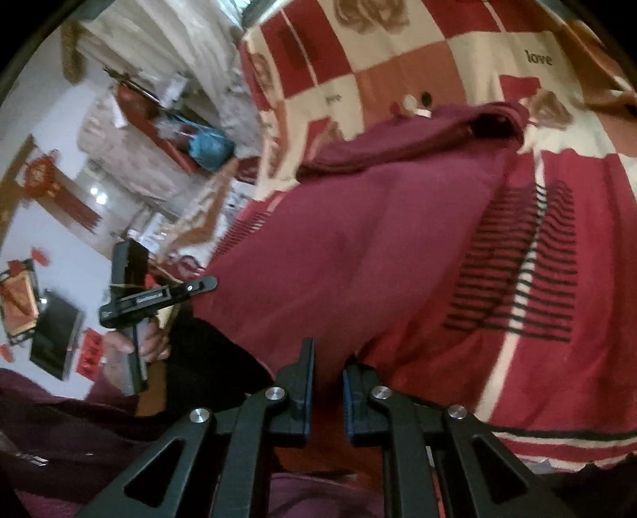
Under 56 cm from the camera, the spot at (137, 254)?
Yes
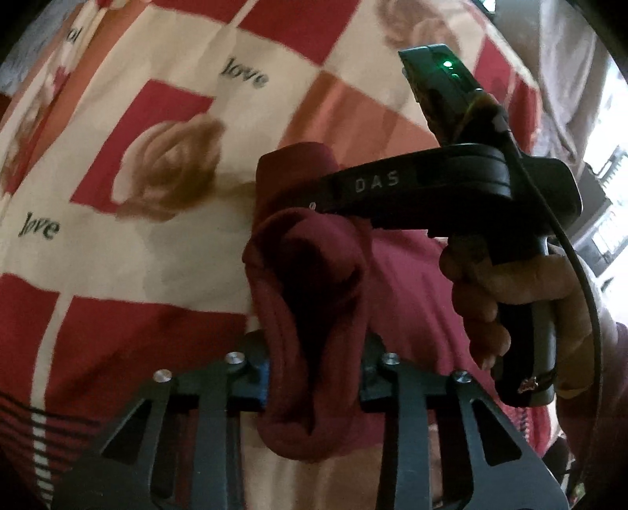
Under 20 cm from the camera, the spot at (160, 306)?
Yes
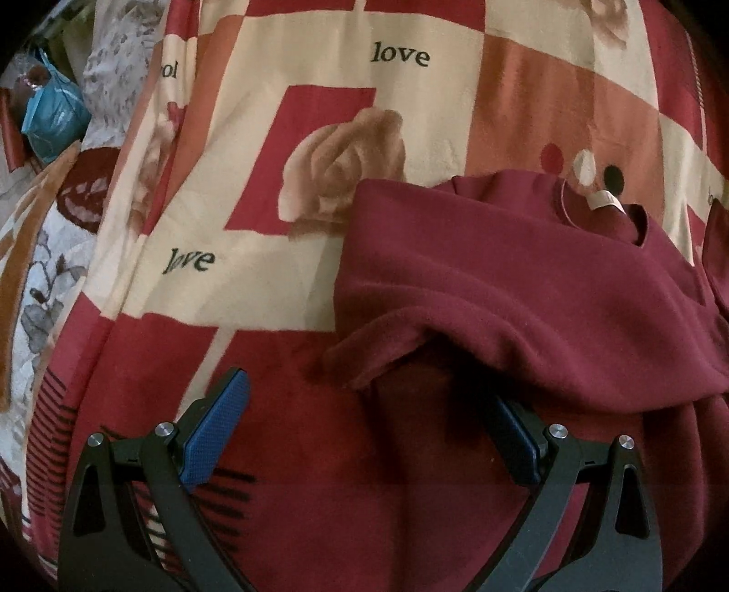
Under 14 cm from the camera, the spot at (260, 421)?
Yes
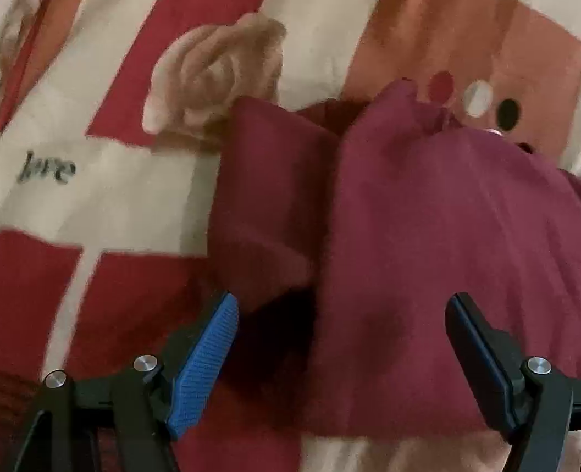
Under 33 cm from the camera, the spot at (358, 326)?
Yes
